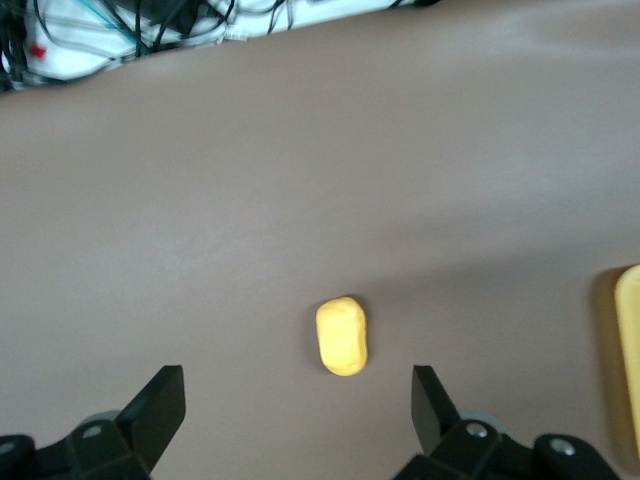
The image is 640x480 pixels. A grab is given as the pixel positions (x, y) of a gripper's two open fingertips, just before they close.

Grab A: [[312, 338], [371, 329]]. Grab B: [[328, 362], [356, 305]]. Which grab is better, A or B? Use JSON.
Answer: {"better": "A", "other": "too_narrow"}

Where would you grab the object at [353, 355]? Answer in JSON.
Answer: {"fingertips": [[310, 337], [373, 331]]}

